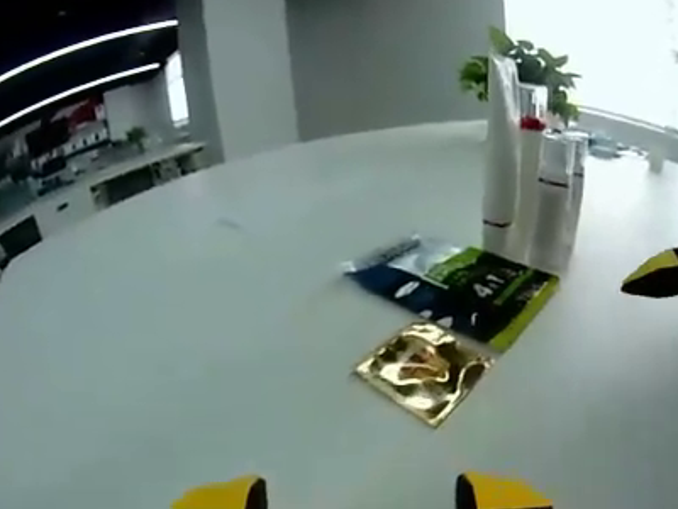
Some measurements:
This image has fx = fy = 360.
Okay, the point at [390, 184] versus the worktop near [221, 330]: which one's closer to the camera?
The worktop near [221, 330]

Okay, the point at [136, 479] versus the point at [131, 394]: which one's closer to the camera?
The point at [136, 479]

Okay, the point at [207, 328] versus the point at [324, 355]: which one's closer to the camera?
The point at [324, 355]

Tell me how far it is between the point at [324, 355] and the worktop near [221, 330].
87 mm

